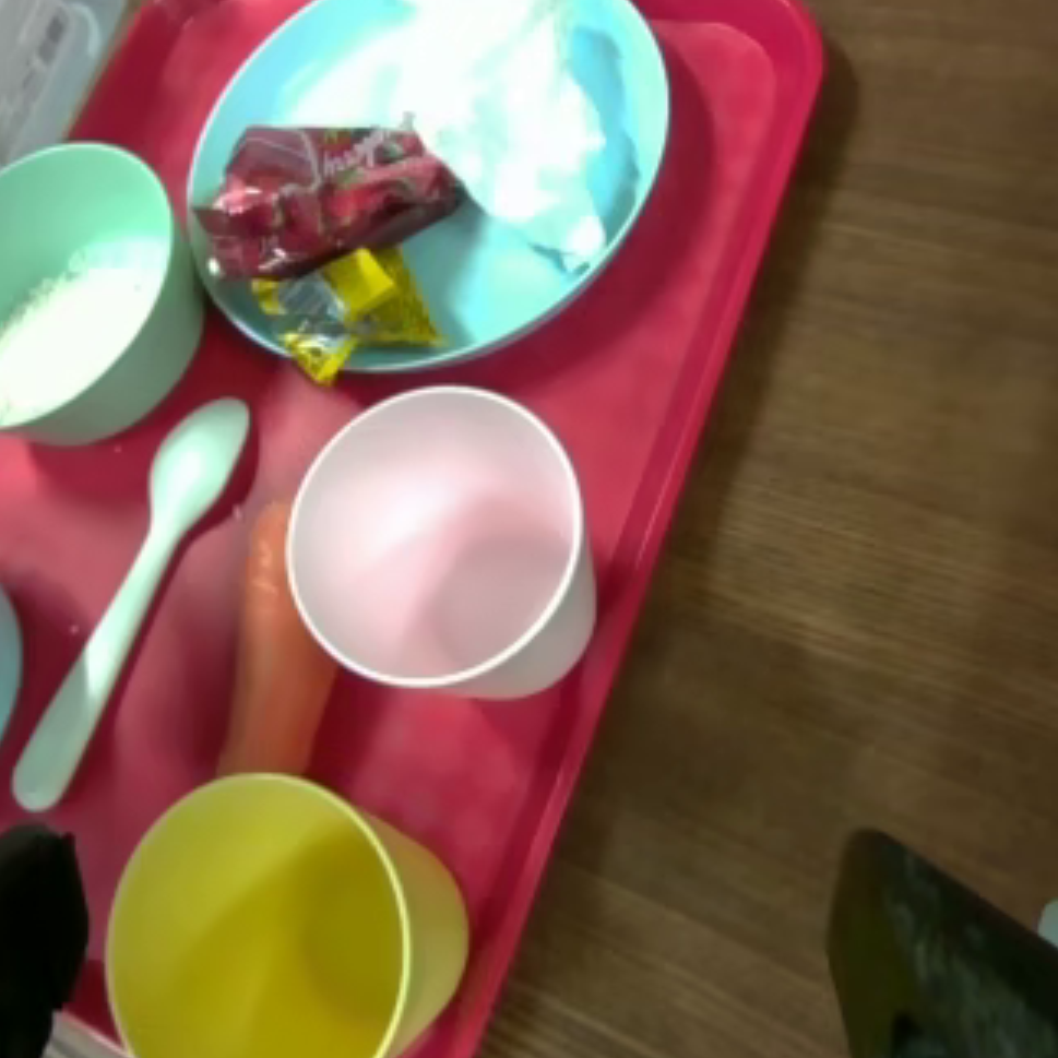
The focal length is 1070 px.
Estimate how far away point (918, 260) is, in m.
0.337
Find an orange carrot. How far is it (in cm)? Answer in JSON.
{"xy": [283, 666], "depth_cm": 32.0}
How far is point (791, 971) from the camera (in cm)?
27.9
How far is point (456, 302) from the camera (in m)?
0.376
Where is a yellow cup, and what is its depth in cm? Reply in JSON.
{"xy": [293, 922], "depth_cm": 30.3}
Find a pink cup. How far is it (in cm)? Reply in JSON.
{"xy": [437, 529], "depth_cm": 32.7}
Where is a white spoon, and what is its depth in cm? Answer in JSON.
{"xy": [204, 443], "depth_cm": 38.4}
